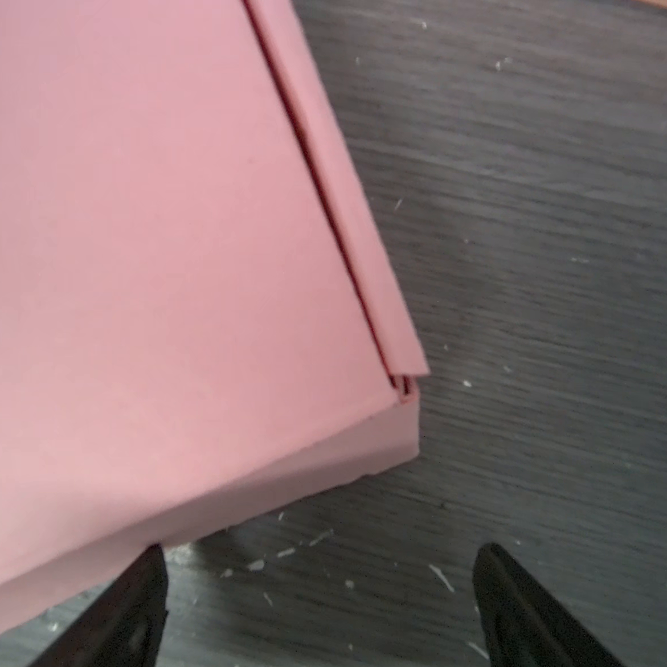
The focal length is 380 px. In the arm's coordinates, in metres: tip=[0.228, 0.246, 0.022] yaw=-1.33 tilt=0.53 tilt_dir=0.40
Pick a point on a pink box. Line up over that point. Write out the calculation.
Pink box: pixel (111, 347)
Where the gripper would land: (324, 540)
Gap right in the picture ~ -0.036 m
Gap up in the picture ~ 0.049 m
Picture right, in the arm's axes = (cos(yaw), sin(yaw)) = (cos(-1.33), sin(-1.33)) = (0.238, -0.971)
Picture up, in the arm's axes = (-sin(yaw), cos(yaw)) = (0.971, 0.238)
Move = gap right * picture right + gap up * picture up = -0.036 * (0.238, -0.971) + 0.049 * (0.971, 0.238) = (0.039, 0.047) m
New position = tip + move = (0.228, 0.246) + (0.039, 0.047) = (0.267, 0.293) m
Length of the move = sqrt(0.039**2 + 0.047**2) = 0.061 m
Lined up before moving (within 0.02 m)? 0.061 >= 0.02, so no
